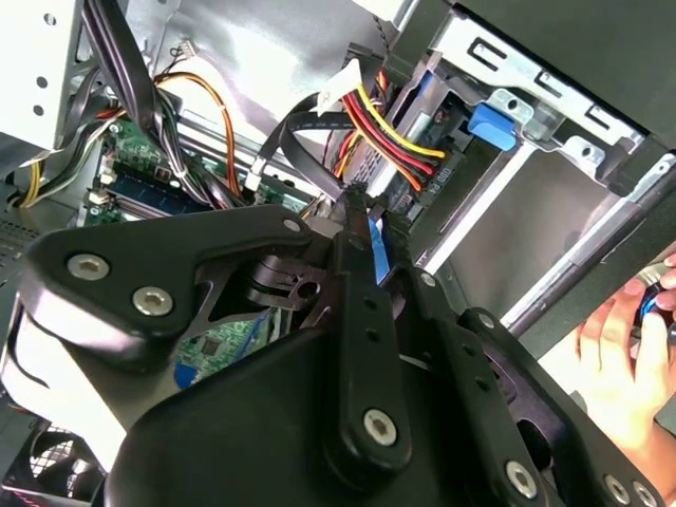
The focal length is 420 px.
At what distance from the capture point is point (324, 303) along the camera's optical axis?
0.098 metres

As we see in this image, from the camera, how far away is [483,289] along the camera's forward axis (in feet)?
0.804

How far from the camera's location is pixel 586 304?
173 millimetres

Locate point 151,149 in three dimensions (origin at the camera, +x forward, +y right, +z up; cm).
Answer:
(29.7, -13.1, 7.3)

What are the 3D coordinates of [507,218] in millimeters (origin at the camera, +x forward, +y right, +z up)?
(248, 102, 20)

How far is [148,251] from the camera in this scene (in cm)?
7.8

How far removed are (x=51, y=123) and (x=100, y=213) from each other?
0.204 meters

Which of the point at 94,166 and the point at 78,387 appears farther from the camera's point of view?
the point at 94,166

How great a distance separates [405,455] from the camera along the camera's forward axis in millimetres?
61

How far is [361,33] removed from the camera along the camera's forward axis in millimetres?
269

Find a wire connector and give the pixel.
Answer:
(377,248)

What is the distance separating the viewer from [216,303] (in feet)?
0.338

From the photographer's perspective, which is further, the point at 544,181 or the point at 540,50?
the point at 544,181

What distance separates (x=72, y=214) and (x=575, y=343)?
466 mm

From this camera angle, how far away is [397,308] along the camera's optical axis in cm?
12.3

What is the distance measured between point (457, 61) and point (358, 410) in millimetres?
108

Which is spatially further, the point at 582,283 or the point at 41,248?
the point at 582,283

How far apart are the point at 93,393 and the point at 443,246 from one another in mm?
146
